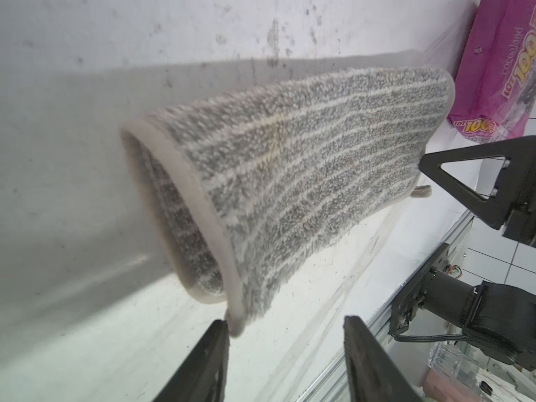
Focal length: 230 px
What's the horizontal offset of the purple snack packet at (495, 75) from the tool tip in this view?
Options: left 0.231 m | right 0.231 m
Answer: right 0.231 m
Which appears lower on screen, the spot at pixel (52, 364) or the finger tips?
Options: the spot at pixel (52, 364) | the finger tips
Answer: the spot at pixel (52, 364)
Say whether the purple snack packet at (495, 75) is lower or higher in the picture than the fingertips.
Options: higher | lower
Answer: higher
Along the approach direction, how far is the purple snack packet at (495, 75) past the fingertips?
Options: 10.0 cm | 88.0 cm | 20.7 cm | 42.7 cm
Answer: 20.7 cm
